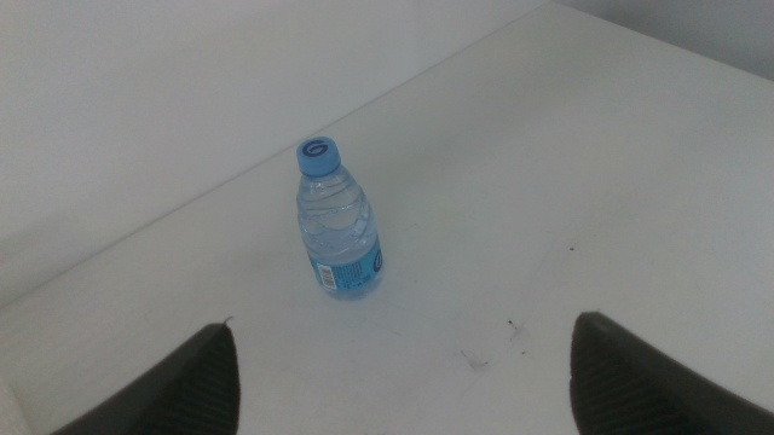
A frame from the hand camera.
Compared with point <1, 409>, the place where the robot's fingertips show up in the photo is higher.
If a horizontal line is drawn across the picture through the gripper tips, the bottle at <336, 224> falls above it.
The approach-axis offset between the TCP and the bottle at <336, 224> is 31cm.
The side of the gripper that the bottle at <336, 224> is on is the left.
